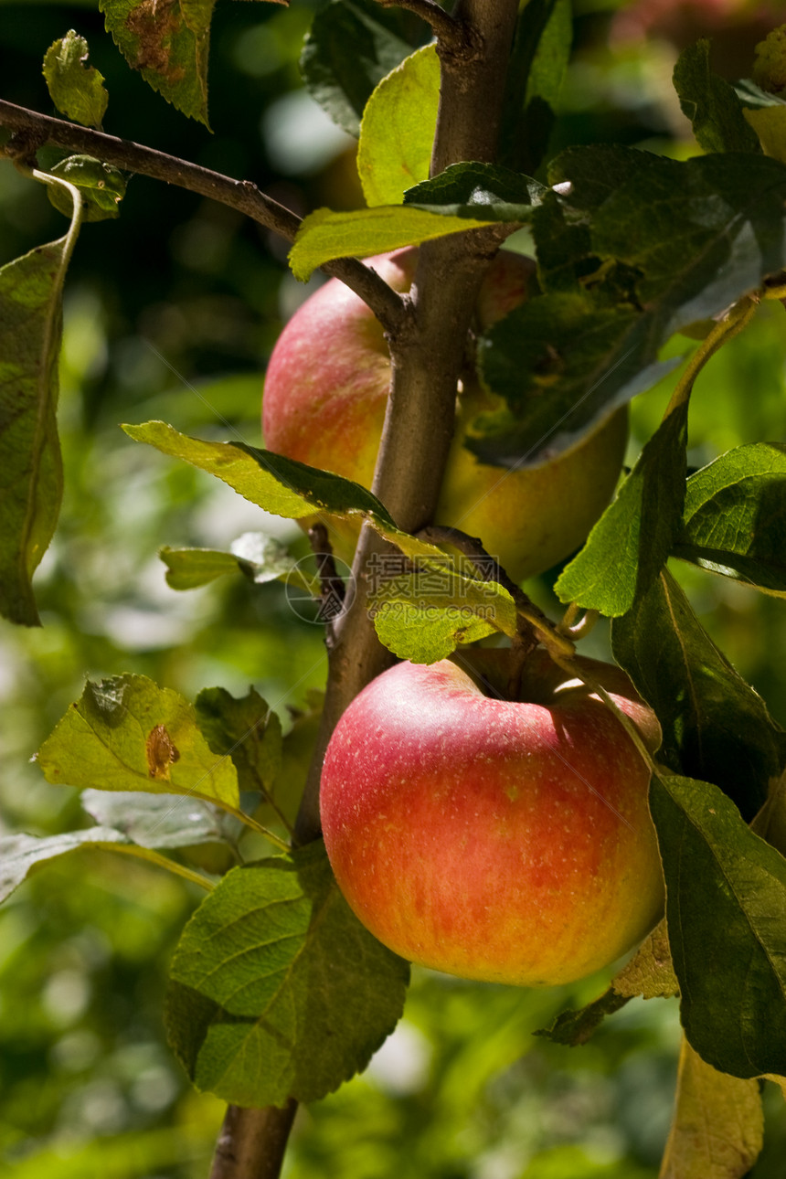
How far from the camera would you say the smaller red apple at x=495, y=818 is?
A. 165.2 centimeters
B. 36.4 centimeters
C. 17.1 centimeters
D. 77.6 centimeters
B
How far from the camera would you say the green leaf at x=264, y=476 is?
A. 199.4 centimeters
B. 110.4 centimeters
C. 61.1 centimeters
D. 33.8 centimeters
D
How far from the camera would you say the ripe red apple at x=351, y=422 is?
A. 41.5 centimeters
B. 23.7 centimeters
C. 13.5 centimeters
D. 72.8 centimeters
A
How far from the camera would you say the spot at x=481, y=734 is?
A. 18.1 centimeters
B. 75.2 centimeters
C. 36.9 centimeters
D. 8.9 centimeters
C
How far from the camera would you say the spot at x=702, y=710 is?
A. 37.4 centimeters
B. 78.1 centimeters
A
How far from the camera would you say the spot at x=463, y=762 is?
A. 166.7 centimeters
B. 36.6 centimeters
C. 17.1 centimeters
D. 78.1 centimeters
B
